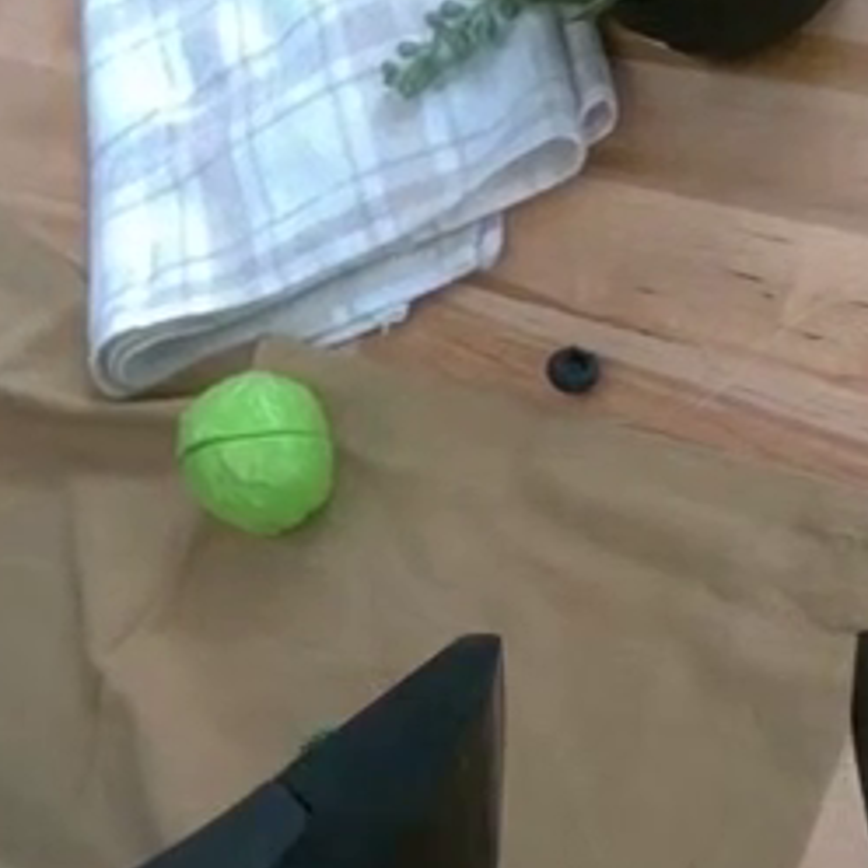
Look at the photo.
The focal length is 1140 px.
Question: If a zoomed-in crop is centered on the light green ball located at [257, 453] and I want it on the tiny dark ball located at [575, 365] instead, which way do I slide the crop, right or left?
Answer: right

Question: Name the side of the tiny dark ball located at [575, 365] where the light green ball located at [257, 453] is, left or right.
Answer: left

